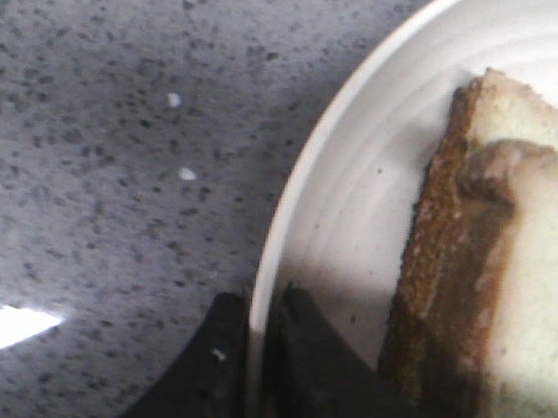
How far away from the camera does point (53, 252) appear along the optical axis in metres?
0.13

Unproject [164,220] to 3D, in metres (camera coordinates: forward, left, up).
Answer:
(0.135, 0.027, -0.003)

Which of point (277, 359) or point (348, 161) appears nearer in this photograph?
point (277, 359)

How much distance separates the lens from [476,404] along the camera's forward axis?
0.329ft

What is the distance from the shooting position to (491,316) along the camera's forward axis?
0.10 meters

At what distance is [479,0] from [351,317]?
2.97 inches

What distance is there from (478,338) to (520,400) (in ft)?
0.04

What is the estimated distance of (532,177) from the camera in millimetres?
99

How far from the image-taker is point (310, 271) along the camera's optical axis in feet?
0.42

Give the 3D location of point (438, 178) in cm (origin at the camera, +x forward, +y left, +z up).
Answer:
(13.1, -3.6, 0.7)

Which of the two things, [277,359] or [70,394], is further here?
[70,394]

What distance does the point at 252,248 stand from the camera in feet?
0.46

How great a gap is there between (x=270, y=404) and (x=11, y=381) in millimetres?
58

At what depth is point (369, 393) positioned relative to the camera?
0.265 feet

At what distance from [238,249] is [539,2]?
9.1 centimetres

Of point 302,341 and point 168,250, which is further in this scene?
point 168,250

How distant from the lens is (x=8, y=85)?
12.8 cm

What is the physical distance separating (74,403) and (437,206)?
9.1 centimetres

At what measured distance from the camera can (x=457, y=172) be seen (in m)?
0.12

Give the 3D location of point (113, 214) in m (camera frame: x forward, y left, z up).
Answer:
(0.132, 0.038, -0.001)
